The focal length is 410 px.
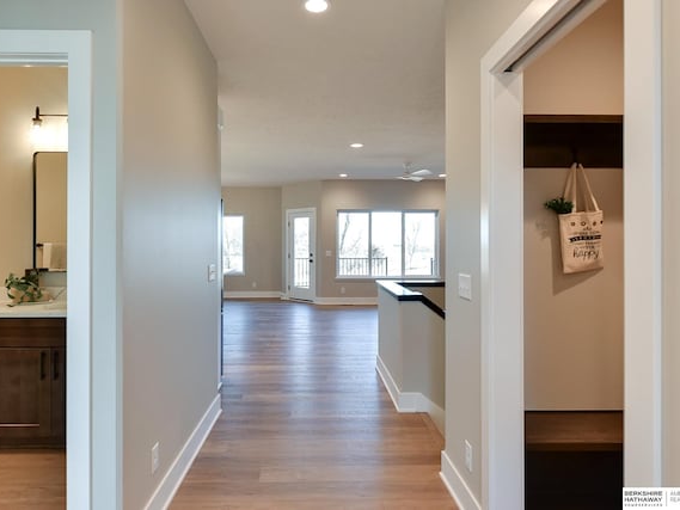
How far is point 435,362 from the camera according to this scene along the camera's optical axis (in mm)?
3356

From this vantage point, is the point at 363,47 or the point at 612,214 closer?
the point at 612,214

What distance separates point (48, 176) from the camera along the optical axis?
319cm

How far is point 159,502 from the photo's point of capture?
78.1 inches

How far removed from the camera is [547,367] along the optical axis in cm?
215

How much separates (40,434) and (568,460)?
3151 millimetres

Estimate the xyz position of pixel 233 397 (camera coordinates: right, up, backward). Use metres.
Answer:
(-0.96, -1.27, -3.66)

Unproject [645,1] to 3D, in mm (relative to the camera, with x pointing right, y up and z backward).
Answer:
(657, 545, -911)

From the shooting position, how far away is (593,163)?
2179mm

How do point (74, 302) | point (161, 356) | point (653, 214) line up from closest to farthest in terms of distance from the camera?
point (653, 214), point (74, 302), point (161, 356)

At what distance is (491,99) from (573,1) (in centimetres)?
55

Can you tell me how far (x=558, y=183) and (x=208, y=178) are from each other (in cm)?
224

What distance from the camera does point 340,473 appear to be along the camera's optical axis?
8.01 ft

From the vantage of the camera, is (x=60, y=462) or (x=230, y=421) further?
(x=230, y=421)

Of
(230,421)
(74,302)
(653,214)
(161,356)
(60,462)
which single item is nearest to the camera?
(653,214)

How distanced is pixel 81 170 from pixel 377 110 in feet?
11.3

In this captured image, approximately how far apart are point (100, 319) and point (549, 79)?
232cm

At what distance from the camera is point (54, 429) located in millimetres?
2642

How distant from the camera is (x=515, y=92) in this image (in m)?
1.74

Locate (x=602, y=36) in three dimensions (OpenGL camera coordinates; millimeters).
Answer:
(1310, 1092, -2107)

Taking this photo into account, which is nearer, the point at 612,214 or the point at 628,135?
the point at 628,135

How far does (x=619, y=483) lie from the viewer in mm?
2098

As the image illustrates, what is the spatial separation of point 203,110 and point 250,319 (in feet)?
17.3
